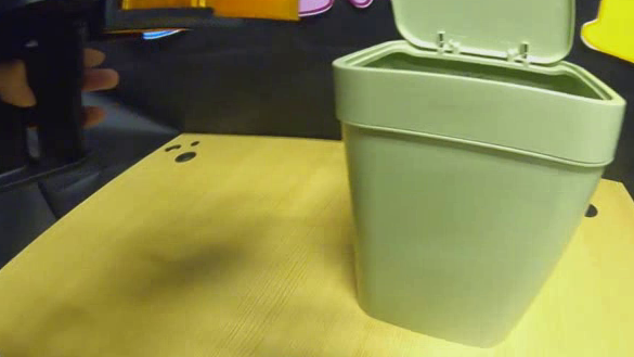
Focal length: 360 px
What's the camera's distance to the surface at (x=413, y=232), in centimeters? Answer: The surface at (x=413, y=232) sits about 24.4cm away.
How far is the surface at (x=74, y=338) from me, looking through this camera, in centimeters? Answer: 32.2cm, roughly.
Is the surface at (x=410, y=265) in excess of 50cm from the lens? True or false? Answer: false
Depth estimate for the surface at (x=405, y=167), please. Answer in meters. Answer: Roughly 0.220m.
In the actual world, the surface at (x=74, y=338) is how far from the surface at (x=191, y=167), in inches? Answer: It comes to 19.0in.
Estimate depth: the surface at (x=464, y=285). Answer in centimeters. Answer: 24.3cm from the camera.
